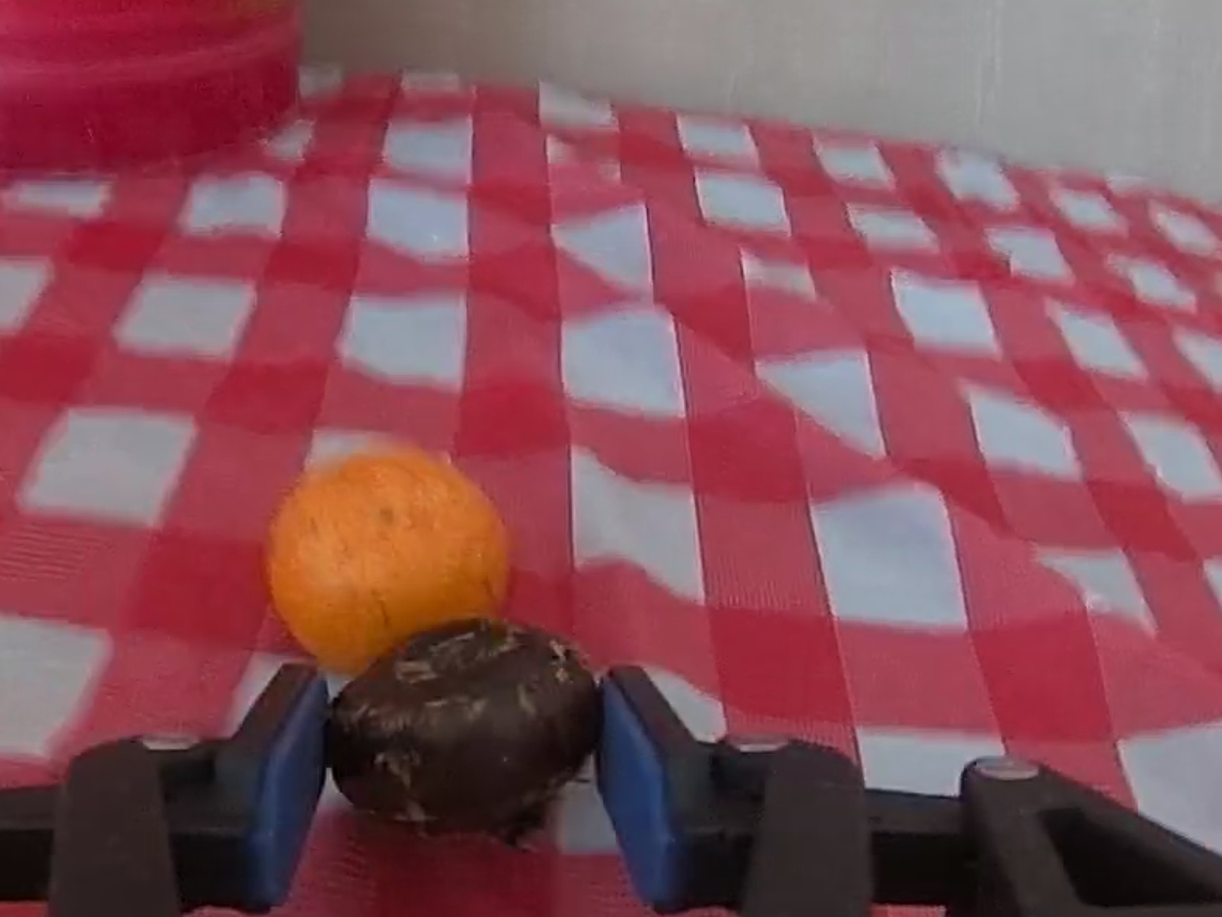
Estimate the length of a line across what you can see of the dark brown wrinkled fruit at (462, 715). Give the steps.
Actual span: about 2.6 cm
Endpoints: (449, 833), (474, 618)
Apparent span = sqrt((474 - 449)^2 + (833 - 618)^2) = 216 px
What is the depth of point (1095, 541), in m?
0.240
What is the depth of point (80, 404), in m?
0.244
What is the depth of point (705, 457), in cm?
25.0
